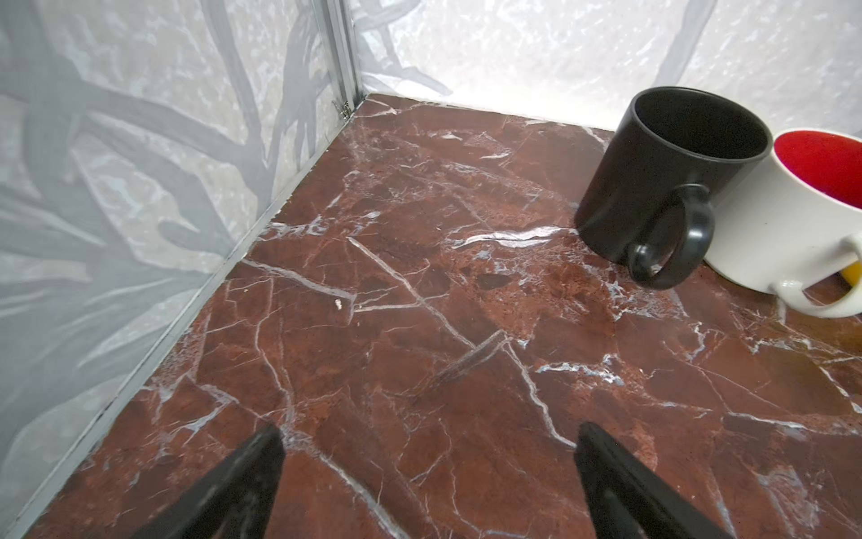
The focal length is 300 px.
You point straight at the black mug at x=671, y=172 after moving six inches right and two inches up.
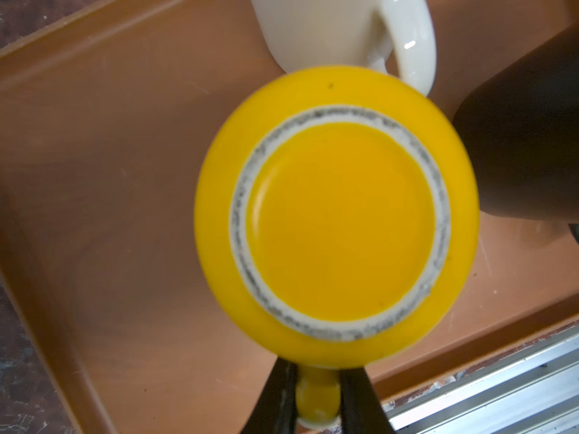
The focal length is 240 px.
You point straight at the orange tray at x=104, y=169 after moving five inches left and two inches up.
